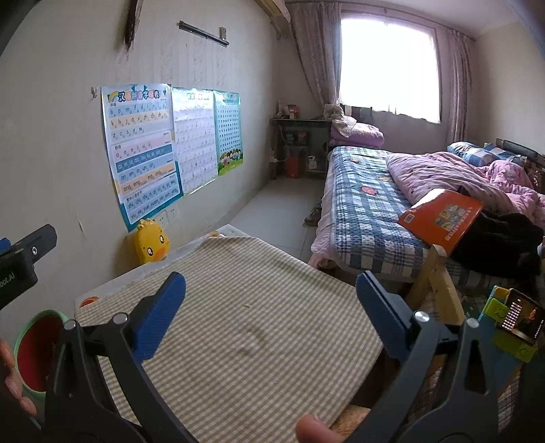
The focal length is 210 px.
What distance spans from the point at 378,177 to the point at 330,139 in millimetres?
1252

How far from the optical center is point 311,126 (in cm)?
230.8

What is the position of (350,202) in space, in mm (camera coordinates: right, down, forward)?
(266, -40, 667)

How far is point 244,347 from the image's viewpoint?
0.955 ft

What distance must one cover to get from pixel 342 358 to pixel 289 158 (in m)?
2.33

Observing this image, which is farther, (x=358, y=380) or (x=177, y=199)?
(x=177, y=199)

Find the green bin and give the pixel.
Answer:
(32, 348)

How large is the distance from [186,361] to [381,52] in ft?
10.20

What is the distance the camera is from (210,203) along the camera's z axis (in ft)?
4.29

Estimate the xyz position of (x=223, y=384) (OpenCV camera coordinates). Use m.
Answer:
(-0.070, 0.250, 0.226)

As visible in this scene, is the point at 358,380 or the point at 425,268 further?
the point at 425,268

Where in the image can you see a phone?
[519, 320]

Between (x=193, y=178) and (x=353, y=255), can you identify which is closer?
(x=353, y=255)

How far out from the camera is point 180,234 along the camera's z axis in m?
1.04

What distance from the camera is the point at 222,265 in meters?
0.48

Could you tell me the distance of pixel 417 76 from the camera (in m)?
1.72

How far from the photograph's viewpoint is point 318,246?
0.51 m

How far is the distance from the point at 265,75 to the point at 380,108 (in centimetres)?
146.1

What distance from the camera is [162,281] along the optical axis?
0.42m
